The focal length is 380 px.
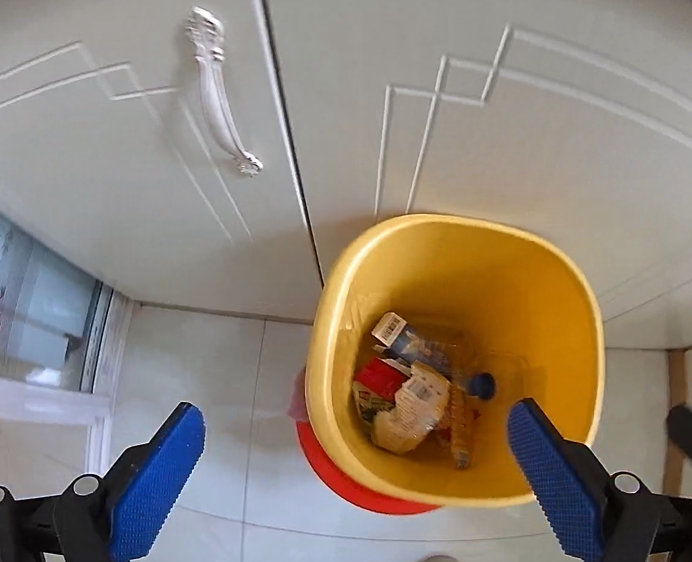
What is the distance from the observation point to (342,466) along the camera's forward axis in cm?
22.5

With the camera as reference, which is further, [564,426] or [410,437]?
[410,437]

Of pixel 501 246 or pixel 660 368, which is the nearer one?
pixel 501 246

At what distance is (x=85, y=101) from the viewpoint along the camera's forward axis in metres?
0.186

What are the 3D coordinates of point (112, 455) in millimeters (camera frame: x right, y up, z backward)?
(-534, -389, -671)

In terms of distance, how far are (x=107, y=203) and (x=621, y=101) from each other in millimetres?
427

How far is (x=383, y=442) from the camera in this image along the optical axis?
1.265 ft

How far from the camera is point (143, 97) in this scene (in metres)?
0.189

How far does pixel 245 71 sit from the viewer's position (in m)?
0.173

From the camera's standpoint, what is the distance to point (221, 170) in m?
0.266

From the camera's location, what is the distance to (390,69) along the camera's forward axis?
0.166 m

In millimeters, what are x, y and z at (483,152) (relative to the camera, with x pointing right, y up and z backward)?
(84, 80, -214)

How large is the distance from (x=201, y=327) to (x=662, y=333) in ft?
3.092

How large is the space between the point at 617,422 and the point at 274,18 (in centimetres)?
96.2

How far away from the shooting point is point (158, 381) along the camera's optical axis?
726 mm

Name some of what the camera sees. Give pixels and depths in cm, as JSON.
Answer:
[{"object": "floor", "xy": [235, 374], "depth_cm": 73.0}, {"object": "white cabinet doors", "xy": [112, 152], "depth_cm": 24.4}, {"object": "trash", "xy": [414, 386], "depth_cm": 38.5}, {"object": "yellow bin", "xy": [457, 361], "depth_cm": 44.0}]

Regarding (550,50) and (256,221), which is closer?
(550,50)

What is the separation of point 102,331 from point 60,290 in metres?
0.140
